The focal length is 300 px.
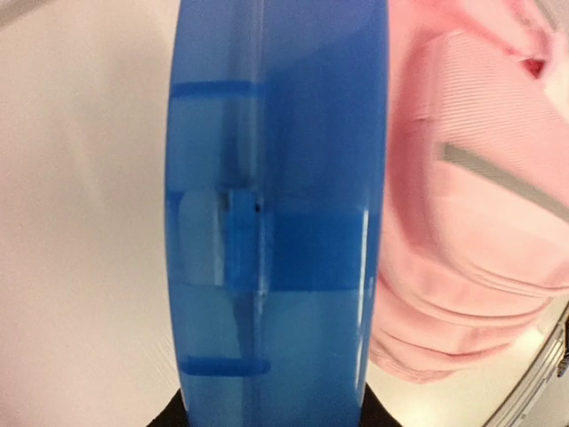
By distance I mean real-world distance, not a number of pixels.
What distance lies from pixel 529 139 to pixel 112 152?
0.325 m

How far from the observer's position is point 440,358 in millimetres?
195

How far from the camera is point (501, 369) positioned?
326mm

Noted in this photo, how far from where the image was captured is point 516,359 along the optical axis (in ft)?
1.115

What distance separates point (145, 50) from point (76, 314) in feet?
0.765

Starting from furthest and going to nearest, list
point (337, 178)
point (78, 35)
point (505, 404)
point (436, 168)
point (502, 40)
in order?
1. point (505, 404)
2. point (78, 35)
3. point (502, 40)
4. point (436, 168)
5. point (337, 178)

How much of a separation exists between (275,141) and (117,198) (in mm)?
202

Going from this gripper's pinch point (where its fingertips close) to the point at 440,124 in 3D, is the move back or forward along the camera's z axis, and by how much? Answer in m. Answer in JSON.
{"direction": "forward", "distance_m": 0.058}

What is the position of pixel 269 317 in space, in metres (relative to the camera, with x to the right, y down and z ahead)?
(-0.001, 0.021, 0.055)

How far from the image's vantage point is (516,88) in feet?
0.558

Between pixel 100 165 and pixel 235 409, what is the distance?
0.219 m

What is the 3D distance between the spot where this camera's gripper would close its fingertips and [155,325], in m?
0.159

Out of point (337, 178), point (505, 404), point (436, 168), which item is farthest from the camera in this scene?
point (505, 404)

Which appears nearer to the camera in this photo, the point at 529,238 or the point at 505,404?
the point at 529,238

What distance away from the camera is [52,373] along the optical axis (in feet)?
0.595

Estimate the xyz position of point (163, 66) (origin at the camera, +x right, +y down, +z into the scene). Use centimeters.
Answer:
(-10.0, -12.4, 23.3)

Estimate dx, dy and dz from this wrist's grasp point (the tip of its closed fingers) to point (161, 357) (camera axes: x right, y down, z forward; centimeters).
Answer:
(-9.3, 6.8, 11.8)

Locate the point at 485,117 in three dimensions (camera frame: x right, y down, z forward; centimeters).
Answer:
(13.4, -5.7, 15.6)

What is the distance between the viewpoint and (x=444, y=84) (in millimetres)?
152

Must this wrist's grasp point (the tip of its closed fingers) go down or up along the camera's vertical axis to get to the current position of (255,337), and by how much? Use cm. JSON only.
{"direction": "up", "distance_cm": 2.7}

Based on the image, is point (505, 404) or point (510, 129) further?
point (505, 404)

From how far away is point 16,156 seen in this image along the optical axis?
190mm

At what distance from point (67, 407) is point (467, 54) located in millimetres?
418

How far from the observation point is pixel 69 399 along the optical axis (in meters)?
0.182

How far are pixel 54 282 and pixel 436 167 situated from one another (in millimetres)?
282

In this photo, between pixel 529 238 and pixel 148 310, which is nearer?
pixel 529 238

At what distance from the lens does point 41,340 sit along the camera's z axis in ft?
0.599
